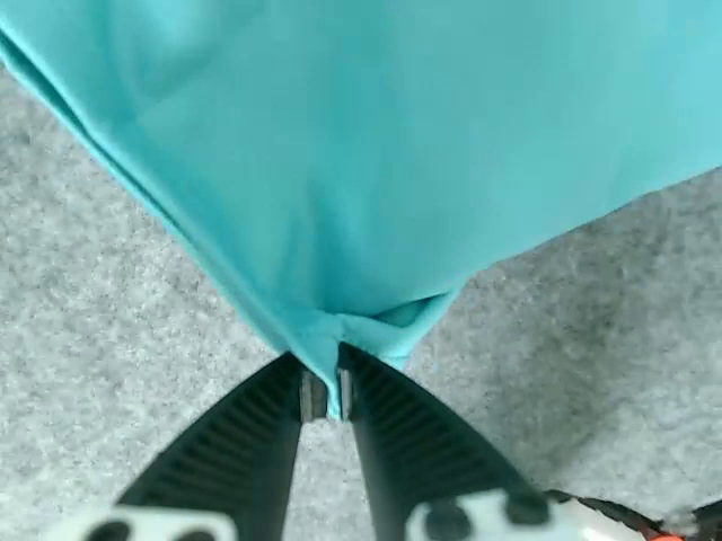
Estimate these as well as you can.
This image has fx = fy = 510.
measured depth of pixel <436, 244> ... 15.3cm
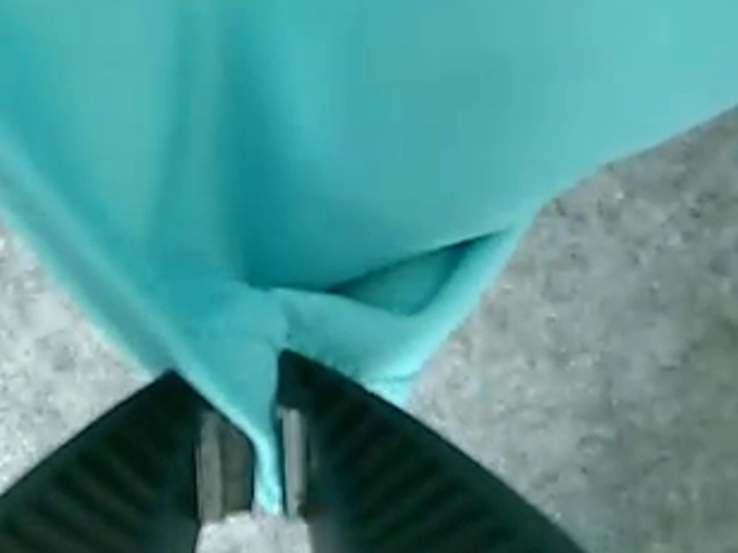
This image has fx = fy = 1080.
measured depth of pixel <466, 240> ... 16.1cm
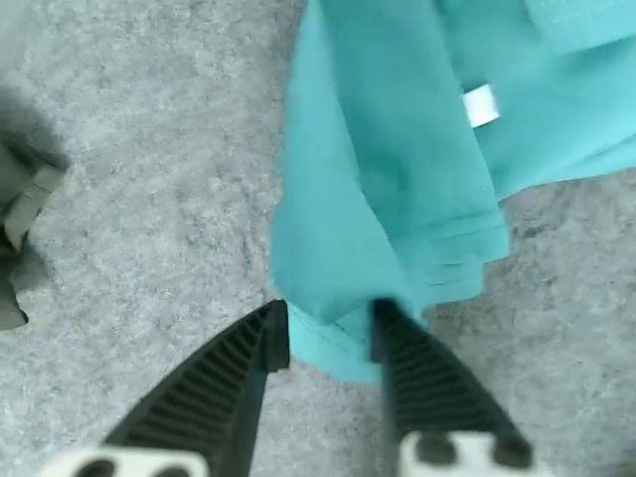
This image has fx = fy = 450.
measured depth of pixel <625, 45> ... 14.4cm
